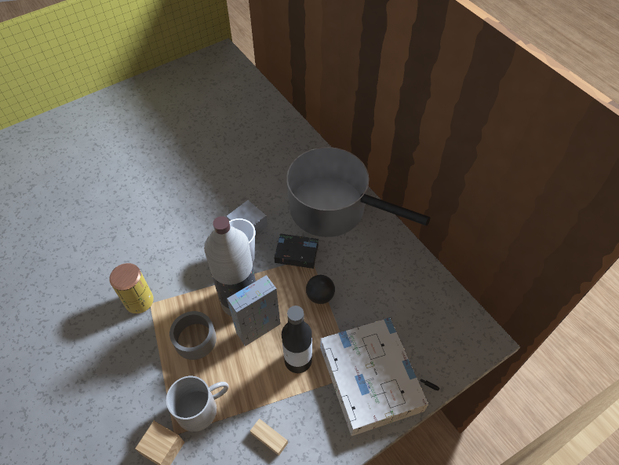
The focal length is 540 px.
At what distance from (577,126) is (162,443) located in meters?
0.93

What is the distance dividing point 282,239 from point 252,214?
0.10m

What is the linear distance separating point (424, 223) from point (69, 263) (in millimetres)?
852

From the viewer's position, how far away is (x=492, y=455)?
76.85 inches

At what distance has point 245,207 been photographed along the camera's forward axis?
1.35 meters

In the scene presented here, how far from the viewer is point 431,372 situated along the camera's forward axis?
115.9 cm

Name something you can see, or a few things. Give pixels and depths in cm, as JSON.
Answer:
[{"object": "cube", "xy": [160, 444], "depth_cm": 102.2}, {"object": "box", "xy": [372, 376], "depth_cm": 110.0}, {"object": "mug", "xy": [193, 401], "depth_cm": 112.1}, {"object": "bottle", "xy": [228, 260], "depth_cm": 103.5}]

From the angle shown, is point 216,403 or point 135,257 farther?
point 135,257

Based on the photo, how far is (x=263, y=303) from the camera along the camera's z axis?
43.14 inches

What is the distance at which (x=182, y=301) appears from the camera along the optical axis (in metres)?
1.25

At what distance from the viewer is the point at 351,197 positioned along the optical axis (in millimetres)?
1420

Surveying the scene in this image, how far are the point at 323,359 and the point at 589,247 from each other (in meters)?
0.57

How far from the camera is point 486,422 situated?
201.8cm

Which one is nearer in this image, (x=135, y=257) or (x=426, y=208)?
(x=135, y=257)

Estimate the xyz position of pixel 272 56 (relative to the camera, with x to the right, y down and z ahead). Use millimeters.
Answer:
(-124, -589, 1819)

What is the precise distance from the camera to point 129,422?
1103 mm

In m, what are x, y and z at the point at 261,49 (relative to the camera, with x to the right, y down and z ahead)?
(-0.165, -0.630, 1.869)

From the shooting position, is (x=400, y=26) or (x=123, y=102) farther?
(x=123, y=102)
